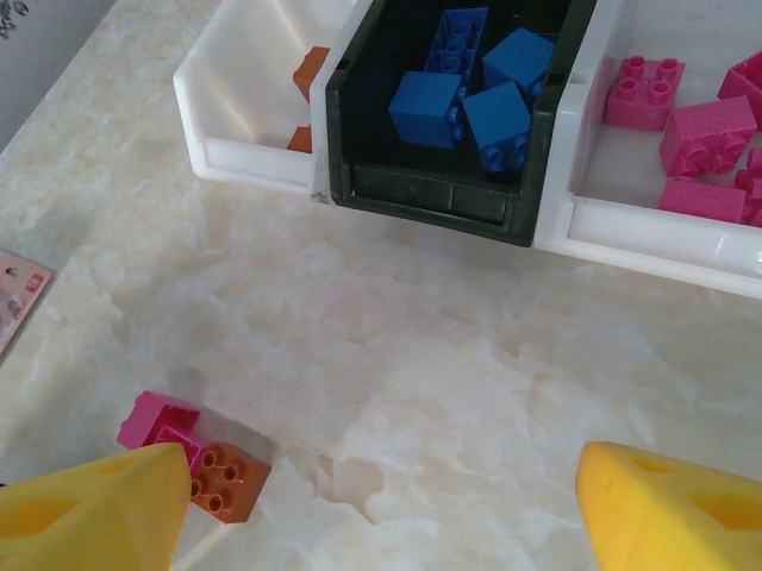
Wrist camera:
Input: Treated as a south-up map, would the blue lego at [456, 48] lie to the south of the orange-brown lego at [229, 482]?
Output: yes
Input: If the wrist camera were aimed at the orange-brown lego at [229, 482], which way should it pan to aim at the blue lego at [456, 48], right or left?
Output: right
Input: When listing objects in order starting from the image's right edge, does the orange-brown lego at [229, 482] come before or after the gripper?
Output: after
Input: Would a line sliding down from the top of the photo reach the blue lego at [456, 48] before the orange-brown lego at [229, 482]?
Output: yes
